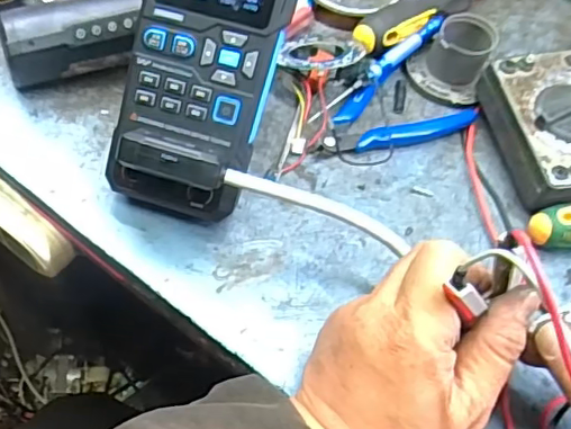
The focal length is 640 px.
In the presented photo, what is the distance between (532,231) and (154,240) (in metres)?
0.25

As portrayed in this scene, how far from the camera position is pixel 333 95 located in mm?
495

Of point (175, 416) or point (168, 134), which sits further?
point (168, 134)

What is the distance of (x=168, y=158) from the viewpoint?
365 millimetres

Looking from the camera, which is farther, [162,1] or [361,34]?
[361,34]

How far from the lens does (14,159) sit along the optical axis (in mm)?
429

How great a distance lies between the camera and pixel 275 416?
0.31m

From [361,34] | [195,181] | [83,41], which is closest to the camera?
[195,181]

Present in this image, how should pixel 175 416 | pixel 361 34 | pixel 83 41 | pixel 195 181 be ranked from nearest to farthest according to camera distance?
pixel 175 416 < pixel 195 181 < pixel 83 41 < pixel 361 34

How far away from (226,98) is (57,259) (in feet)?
0.58

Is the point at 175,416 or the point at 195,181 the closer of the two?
the point at 175,416

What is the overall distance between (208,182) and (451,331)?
0.15 m

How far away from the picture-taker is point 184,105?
0.39m

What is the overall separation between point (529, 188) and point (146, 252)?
254 mm

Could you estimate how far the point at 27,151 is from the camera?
1.425ft

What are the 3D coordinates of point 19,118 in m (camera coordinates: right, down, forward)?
(-0.195, -0.070, 0.448)

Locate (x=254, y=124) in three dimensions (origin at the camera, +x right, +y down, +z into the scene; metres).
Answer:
(-0.022, -0.053, 0.397)

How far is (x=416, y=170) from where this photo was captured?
0.48 m

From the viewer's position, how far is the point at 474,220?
46.9 cm

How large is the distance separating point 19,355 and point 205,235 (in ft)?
2.56

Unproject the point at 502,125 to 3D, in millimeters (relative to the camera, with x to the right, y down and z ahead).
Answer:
(143, -58, 490)

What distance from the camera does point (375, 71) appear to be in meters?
0.50

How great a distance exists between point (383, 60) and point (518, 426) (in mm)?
270
